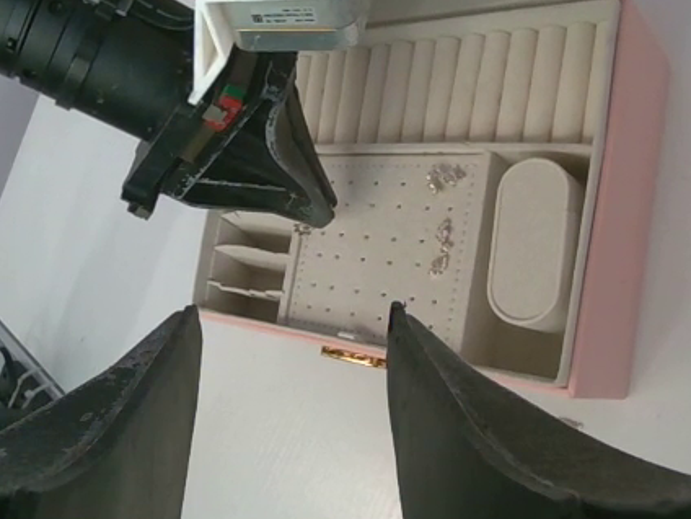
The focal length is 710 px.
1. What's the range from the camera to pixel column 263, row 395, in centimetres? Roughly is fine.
That's 48cm.
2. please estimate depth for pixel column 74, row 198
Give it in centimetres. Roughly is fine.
Roughly 66cm.
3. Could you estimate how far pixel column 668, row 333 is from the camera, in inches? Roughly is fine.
Roughly 14in.
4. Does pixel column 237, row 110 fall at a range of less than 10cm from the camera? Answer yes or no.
No
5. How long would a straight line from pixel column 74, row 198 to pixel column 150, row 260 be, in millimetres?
Best guess: 141mm.
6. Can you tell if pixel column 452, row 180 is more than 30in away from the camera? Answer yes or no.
No
